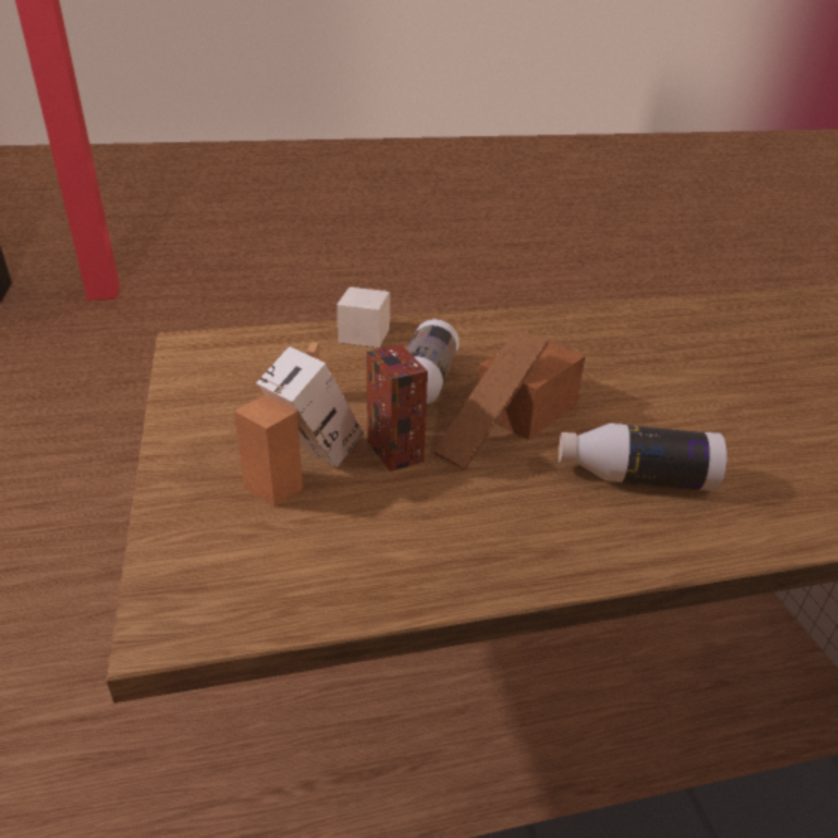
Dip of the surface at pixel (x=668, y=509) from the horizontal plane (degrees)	0°
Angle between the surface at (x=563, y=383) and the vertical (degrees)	0°
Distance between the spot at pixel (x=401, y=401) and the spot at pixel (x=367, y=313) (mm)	262 mm
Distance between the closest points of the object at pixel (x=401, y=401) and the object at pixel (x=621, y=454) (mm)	134 mm
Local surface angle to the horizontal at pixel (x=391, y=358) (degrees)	0°
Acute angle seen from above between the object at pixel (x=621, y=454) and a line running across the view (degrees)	7°
